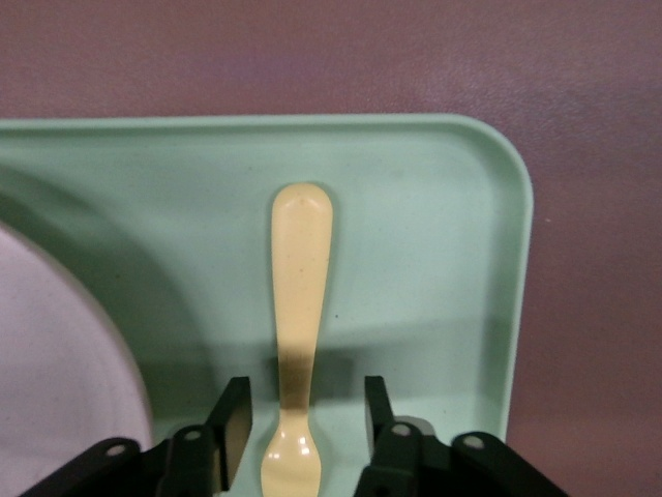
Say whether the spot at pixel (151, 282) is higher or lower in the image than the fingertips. higher
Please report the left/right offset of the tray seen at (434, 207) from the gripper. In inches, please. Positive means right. +1.9
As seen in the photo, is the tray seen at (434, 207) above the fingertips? yes
